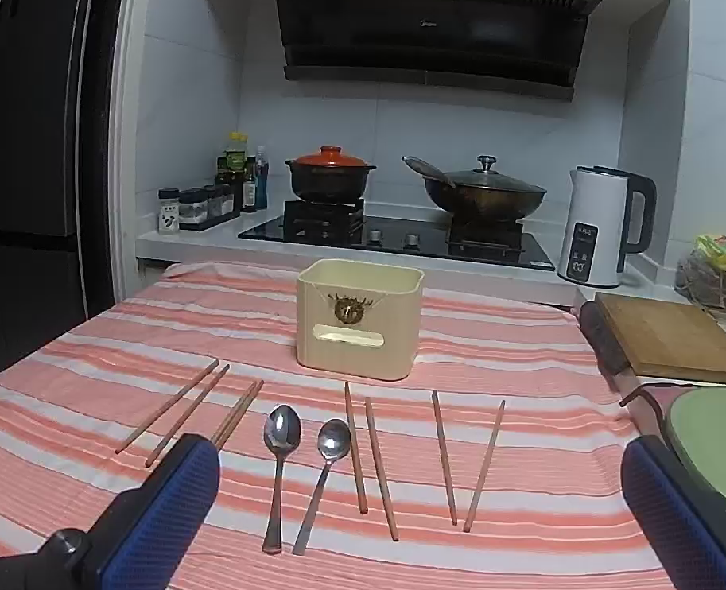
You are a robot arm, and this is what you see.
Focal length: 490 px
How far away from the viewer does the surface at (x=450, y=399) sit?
60.2 cm
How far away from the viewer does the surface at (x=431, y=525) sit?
39.2 cm
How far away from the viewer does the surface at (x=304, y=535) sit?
37.4 cm
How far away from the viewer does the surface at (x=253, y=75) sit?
150.7 cm
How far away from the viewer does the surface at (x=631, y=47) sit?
118.4 cm
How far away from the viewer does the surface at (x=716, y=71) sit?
79.3 cm
